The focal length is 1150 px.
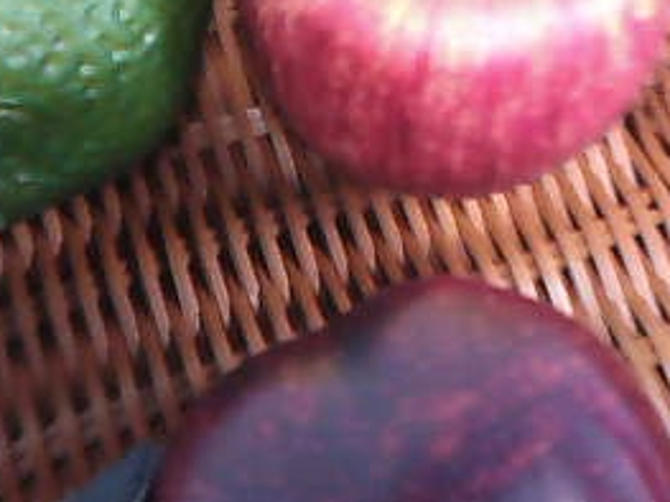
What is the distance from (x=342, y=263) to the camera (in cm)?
20.5

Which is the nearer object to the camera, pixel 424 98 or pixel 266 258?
pixel 424 98

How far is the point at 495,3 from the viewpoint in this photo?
151 millimetres

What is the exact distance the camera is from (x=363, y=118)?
164 millimetres

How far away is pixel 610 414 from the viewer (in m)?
0.102

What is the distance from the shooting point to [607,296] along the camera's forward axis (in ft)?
0.668

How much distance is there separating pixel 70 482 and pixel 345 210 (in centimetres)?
6.5

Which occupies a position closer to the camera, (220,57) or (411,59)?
(411,59)

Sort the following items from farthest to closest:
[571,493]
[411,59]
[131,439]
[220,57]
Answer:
[220,57], [131,439], [411,59], [571,493]

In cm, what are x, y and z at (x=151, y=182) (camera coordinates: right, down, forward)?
(-3.3, -1.2, 21.1)

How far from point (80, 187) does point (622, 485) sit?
114 millimetres

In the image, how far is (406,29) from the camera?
0.497 ft

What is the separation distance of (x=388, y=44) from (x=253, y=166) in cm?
6.4

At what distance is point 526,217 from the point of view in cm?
20.8

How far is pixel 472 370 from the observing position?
102mm

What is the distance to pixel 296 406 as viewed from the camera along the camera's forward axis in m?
0.103

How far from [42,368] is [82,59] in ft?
0.178

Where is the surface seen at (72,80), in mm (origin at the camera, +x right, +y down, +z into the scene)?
(-38, -25, 171)

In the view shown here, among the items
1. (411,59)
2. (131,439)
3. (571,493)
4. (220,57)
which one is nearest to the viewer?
(571,493)

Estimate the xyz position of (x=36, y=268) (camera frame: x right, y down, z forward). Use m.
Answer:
(-0.051, 0.003, 0.203)

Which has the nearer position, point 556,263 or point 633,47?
point 633,47

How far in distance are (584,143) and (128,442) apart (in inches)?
3.46
